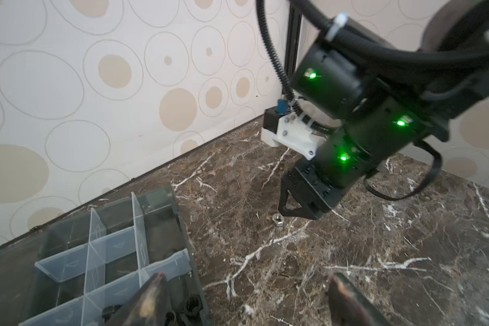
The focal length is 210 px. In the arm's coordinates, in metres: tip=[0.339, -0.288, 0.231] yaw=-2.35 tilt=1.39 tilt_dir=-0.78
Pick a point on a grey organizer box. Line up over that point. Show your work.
Grey organizer box: at (88, 257)
Going straight down, the gripper lands: below the picture
Gap right in the picture ≈ -0.223 m
Gap up in the picture ≈ 0.109 m
Picture right, in the arm's axes = (cos(yaw), sin(yaw)) = (cos(-2.35), sin(-2.35)) = (-0.703, -0.711)
Picture up, in the arm's axes = (-sin(yaw), cos(yaw)) = (0.711, -0.703)
Move = gap right · picture right + gap up · picture up = -0.223 · (-0.703, -0.711) + 0.109 · (0.711, -0.703) = (0.234, 0.082) m
Target = tip + move = (0.339, -0.288) + (0.234, 0.082) = (0.573, -0.206) m
Distance to move = √(0.234² + 0.082²) = 0.248 m
Lined up already (within 0.02 m)? 0.248 ≥ 0.02, so no
